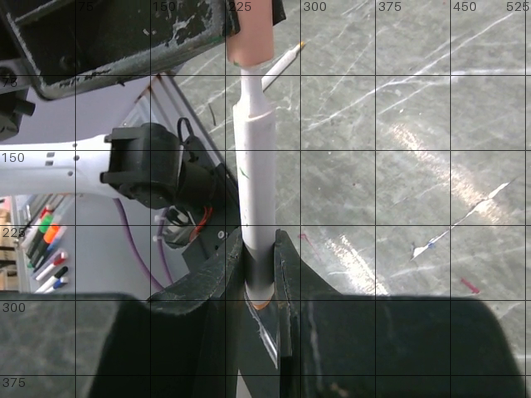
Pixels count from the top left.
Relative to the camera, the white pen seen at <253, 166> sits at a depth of 10.5 cm.
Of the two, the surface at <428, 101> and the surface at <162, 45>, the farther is the surface at <428, 101>.
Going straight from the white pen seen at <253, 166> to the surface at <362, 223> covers 26.4 cm.
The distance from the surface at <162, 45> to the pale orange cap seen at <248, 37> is 2.6 cm.
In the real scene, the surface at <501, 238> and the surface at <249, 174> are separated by 26.8 cm, point to point.
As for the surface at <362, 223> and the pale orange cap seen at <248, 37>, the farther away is the surface at <362, 223>.
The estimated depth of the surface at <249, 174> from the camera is 10.7 cm.
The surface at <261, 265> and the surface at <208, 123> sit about 42.4 cm from each other.
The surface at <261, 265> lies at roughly 13.2 cm from the camera.
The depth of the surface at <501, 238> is 27.6 cm.
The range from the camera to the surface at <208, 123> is 51.8 cm.
